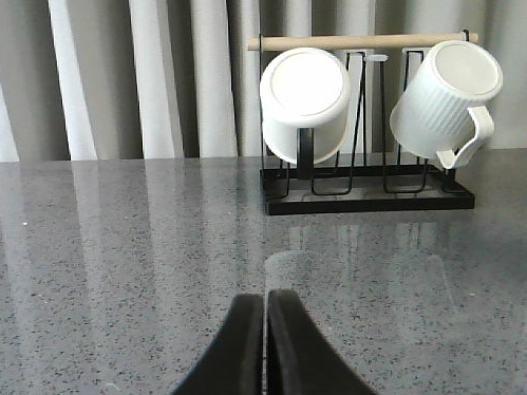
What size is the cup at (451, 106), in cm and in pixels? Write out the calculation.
True size ≈ 11.9 cm
Edge pixels: (421, 156), (486, 50)
Apparent size = √((486 − 421)² + (156 − 50)²) = 124 px
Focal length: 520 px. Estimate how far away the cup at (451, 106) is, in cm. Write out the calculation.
Distance from the camera = focal length × true size / apparent size = 520 × 11.9 / 124 = 49.9 cm
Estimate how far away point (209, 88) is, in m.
0.747
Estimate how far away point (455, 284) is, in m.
0.403
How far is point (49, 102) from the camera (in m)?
0.768
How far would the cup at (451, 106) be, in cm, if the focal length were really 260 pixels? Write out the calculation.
Distance from the camera = focal length × true size / apparent size = 260 × 11.9 / 124 = 25.0 cm
